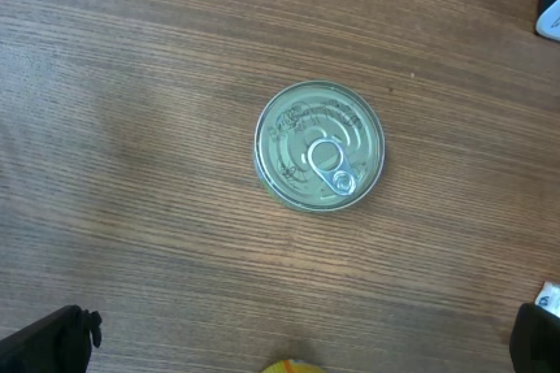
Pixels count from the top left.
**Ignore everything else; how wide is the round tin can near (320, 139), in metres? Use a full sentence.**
The estimated width of the round tin can near (320, 139) is 0.074 metres.

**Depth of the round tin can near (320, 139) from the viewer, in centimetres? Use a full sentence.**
The round tin can near (320, 139) has a depth from the camera of 24.1 centimetres.

